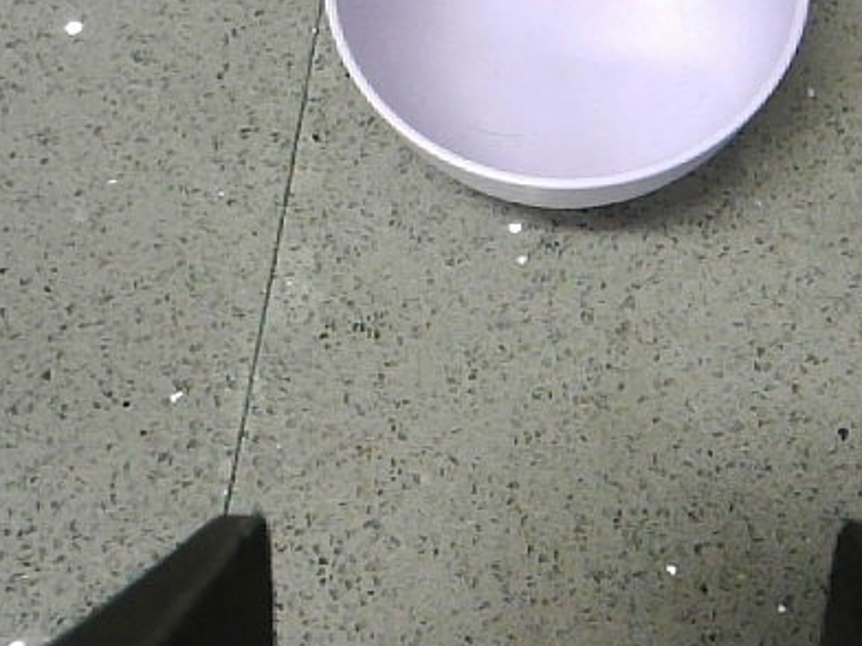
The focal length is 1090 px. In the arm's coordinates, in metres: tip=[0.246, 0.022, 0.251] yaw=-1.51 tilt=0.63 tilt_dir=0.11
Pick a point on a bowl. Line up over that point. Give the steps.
Bowl: pixel (566, 9)
Going straight down, the gripper lands at: (562, 612)
Error right in the image ≈ -0.002 m
Error up in the image ≈ 0.187 m
Image right, in the arm's axes = (cos(yaw), sin(yaw)) = (cos(-1.51), sin(-1.51)) = (0.061, -0.998)
Image up, in the arm's axes = (-sin(yaw), cos(yaw)) = (0.998, 0.061)
Move = error right × image right + error up × image up = -0.002 × (0.061, -0.998) + 0.187 × (0.998, 0.061) = (0.187, 0.013) m
New position = tip + move = (0.246, 0.022) + (0.187, 0.013) = (0.433, 0.035) m
Length of the move = √(0.187² + 0.013²) = 0.187 m
Already lined up (within 0.02 m)? 0.187 ≥ 0.02, so no
